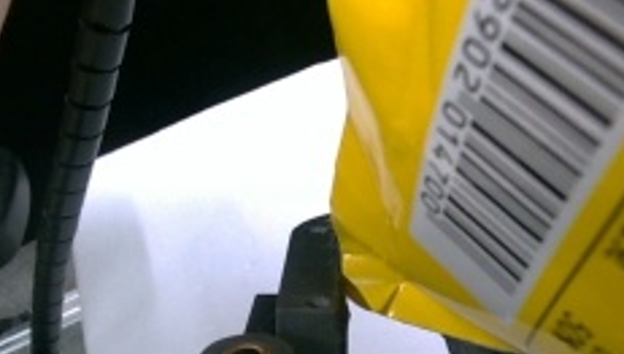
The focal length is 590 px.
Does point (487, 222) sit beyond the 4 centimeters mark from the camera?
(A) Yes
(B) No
A

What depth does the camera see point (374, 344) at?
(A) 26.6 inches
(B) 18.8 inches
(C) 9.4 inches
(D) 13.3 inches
C

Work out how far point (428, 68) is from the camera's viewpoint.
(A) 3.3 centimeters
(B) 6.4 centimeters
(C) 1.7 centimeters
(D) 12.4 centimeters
B

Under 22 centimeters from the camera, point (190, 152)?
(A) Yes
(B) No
B

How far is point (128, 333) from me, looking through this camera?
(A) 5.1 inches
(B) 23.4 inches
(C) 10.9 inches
C

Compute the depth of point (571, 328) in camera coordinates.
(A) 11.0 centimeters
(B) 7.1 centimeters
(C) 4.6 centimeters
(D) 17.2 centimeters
B

